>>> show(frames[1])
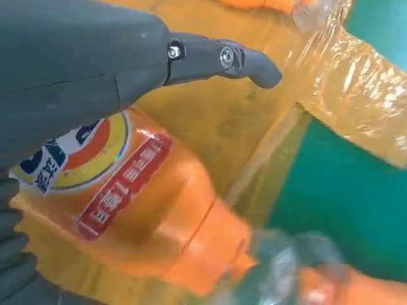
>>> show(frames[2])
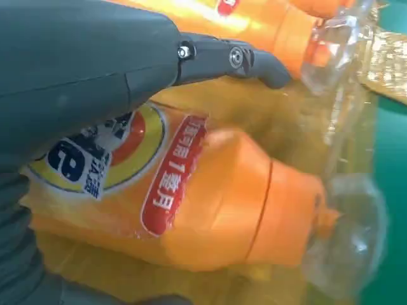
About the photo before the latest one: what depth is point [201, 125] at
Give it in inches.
8.5
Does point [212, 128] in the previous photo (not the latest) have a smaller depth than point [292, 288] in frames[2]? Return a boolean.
False
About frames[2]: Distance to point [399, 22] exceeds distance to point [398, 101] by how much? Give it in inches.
2.2
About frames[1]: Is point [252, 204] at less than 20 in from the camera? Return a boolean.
True
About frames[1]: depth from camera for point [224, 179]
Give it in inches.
8.1
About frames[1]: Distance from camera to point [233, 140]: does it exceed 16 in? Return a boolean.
False
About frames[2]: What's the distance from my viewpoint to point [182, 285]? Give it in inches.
5.9
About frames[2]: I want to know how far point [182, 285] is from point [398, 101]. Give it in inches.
8.8
